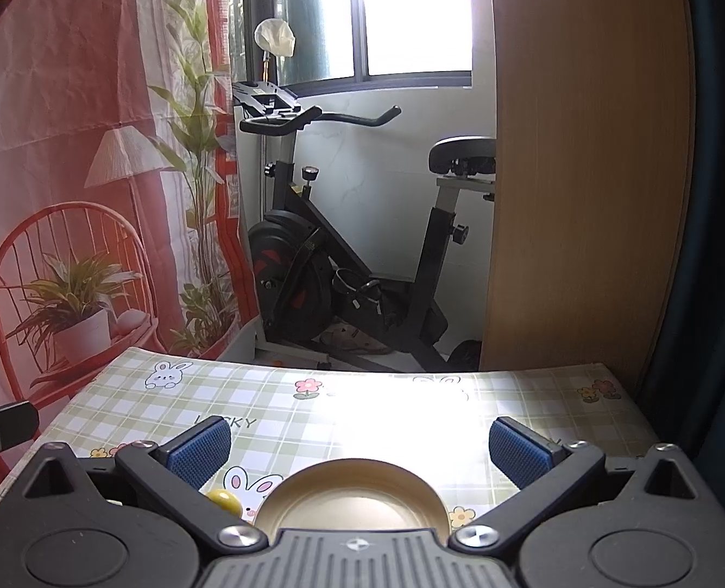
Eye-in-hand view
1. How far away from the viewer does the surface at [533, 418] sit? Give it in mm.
505 millimeters.
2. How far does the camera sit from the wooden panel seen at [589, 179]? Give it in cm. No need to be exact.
53 centimeters.
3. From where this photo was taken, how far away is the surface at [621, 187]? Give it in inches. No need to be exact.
20 inches.
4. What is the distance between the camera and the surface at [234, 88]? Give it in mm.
1181 millimeters.
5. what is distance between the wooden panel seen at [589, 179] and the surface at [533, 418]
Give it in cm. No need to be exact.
36 centimeters.
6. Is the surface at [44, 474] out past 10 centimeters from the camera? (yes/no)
No.
